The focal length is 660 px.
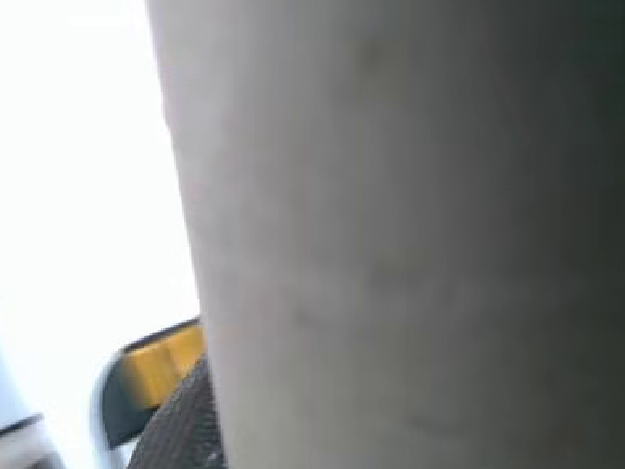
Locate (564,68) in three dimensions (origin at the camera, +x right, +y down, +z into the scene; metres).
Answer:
(0.023, -0.015, 0.056)

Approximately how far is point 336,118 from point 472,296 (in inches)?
0.90

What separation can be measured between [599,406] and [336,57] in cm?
4.7

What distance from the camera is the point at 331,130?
0.212ft

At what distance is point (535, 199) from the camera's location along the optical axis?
0.061m

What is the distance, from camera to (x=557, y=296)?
65 mm

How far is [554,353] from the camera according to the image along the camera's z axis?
0.221 feet

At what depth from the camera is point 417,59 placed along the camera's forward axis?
5.9 cm

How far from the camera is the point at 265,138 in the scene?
2.71 inches

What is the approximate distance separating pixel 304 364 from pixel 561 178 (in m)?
0.036

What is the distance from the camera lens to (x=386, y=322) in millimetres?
70

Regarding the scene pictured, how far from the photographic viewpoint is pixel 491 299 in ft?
0.217

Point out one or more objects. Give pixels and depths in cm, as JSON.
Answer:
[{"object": "leg", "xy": [506, 206], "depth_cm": 6.2}]

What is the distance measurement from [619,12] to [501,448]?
0.158 ft

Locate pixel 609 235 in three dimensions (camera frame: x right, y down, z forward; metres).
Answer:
(0.029, 0.000, 0.061)
